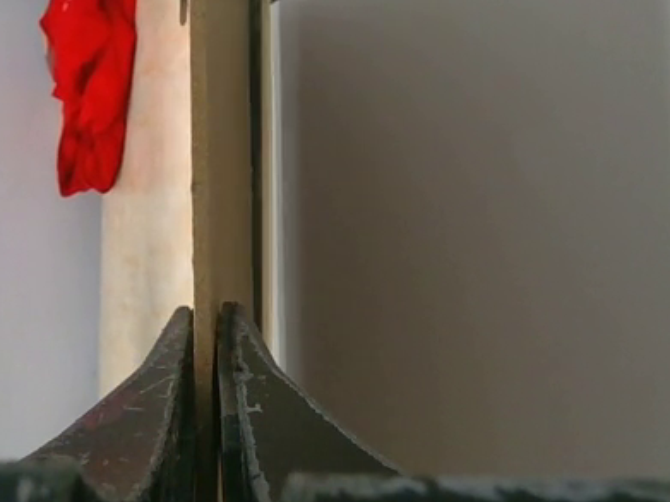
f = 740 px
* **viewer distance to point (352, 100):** 36 cm
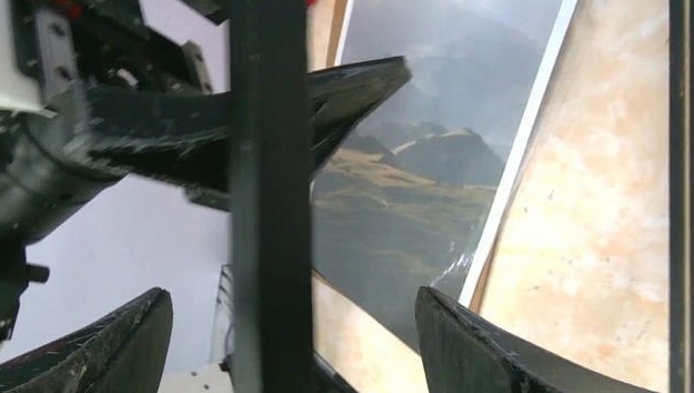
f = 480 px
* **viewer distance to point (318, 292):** 67 cm
